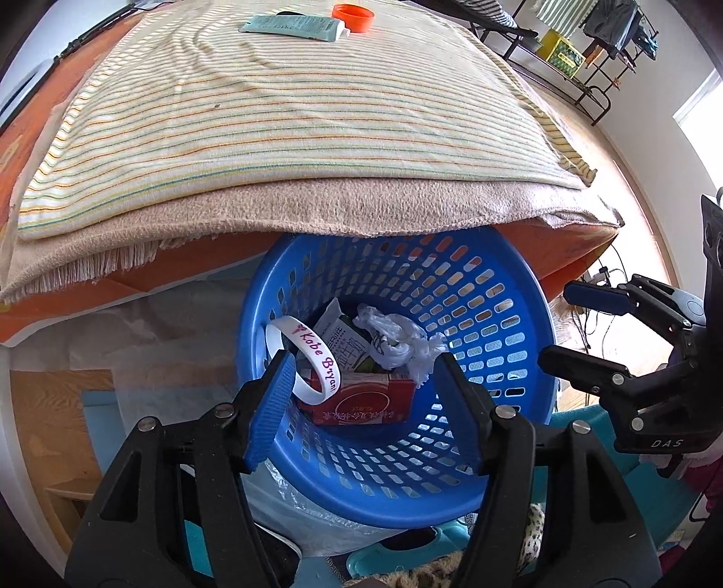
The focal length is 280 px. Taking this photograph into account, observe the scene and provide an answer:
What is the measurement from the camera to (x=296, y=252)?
18.7 centimetres

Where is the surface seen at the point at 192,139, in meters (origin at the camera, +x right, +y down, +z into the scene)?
(-0.090, -0.078, 0.112)

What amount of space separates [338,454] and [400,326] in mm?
176

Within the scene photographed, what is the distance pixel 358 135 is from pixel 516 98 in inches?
9.97

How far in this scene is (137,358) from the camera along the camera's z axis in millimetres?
309

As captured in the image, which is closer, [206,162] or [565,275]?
[206,162]

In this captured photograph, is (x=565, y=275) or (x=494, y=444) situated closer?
(x=494, y=444)

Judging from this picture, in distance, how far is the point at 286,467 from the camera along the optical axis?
12.3 cm

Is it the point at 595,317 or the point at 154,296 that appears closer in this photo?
the point at 154,296

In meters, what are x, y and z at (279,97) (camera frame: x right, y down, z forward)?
(-0.051, -0.116, 0.137)

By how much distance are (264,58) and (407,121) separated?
4.80 inches

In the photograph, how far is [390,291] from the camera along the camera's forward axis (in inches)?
14.20

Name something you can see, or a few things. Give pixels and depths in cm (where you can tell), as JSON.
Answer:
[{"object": "white printed wristband", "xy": [312, 362]}, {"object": "striped blanket", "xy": [316, 127], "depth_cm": 13.5}, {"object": "crumpled white plastic bag", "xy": [398, 344], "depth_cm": 34.0}, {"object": "blue perforated basket", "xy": [497, 326], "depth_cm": 26.0}, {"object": "red carton", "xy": [362, 403], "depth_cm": 33.9}, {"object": "white milk pouch", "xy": [344, 344], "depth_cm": 35.3}]

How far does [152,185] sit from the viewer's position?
94 mm

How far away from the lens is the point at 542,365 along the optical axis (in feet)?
0.41

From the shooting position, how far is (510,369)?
0.777ft

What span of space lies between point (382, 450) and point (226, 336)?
0.867ft

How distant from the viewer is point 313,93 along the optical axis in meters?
0.15
